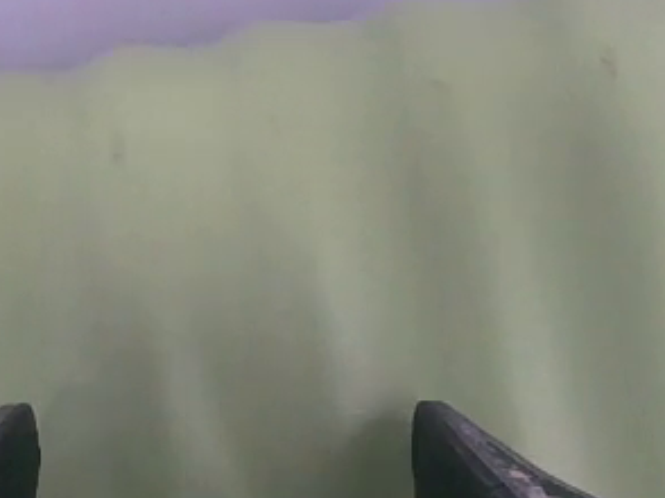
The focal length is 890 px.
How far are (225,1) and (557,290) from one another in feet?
0.632

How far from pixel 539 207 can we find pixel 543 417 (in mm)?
43

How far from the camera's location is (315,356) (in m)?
0.173

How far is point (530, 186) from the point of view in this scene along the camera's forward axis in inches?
7.27

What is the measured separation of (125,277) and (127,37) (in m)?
0.160

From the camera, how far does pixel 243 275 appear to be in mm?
179

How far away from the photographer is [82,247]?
182 mm

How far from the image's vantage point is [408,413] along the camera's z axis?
0.170 meters

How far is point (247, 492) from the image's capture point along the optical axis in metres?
0.164

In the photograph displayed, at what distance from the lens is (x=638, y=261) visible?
0.579 ft

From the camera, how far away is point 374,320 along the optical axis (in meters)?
0.176

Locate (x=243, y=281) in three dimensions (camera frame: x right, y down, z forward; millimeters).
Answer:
(-18, 7, 179)

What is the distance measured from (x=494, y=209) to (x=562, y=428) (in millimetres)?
45

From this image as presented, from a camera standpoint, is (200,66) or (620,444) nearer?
(620,444)

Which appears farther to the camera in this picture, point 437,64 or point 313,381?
point 437,64

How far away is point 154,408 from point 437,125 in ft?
0.272

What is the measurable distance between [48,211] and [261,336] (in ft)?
0.180

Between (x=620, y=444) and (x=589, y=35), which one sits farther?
(x=589, y=35)

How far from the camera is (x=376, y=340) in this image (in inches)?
6.87

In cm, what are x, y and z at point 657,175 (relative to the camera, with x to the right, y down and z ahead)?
(6.3, -1.4, 18.2)

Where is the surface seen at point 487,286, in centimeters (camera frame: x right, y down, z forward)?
(3.0, 0.8, 17.8)
